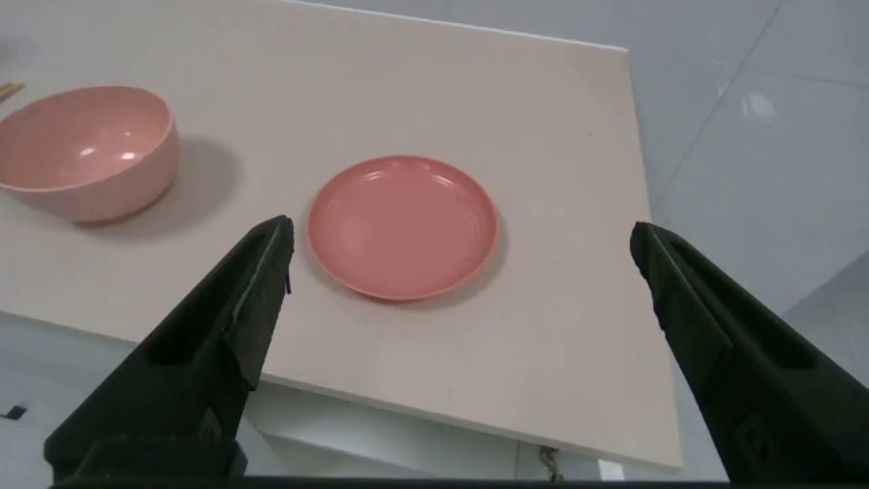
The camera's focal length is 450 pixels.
Prompt: Tell me the width of the plate in the real world. Give it in meters. Just the number.
Response: 0.182

